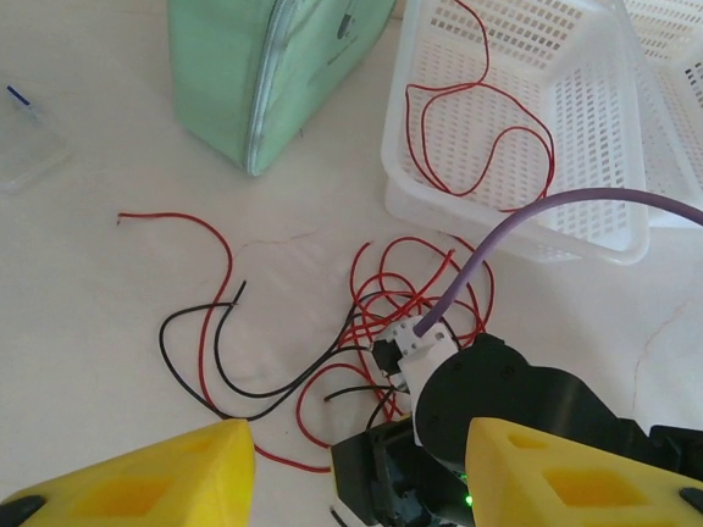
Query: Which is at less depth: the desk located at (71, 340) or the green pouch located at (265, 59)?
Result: Pretty sure it's the green pouch.
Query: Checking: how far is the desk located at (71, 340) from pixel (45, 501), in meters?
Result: Straight line: 0.350 m.
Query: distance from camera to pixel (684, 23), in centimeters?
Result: Roughly 67.2 cm from the viewpoint.
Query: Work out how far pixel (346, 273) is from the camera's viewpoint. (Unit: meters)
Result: Pixel (346, 273) sits about 0.452 m away.
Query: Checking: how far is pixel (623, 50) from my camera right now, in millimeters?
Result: It's roughly 538 mm from the lens.
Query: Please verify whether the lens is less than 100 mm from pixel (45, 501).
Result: Yes
